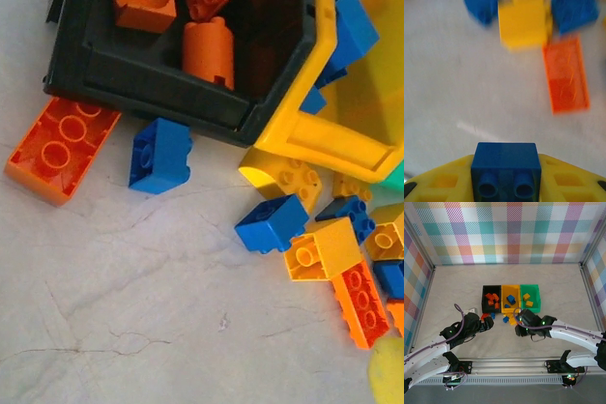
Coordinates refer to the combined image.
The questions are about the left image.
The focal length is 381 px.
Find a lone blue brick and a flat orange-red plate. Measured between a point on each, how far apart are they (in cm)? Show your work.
Lone blue brick: pixel (160, 154), depth ≈ 19.0 cm
Flat orange-red plate: pixel (62, 149), depth ≈ 17.7 cm
Difference across the image ≈ 4.5 cm
Depth difference = 19.0 - 17.7 = 1.3 cm
Distance = sqrt(difference across the image^2 + depth difference^2) = sqrt(4.5^2 + 1.3^2) = 4.7 cm
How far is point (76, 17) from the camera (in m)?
0.156
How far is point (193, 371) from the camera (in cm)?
21.5
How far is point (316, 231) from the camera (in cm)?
23.9
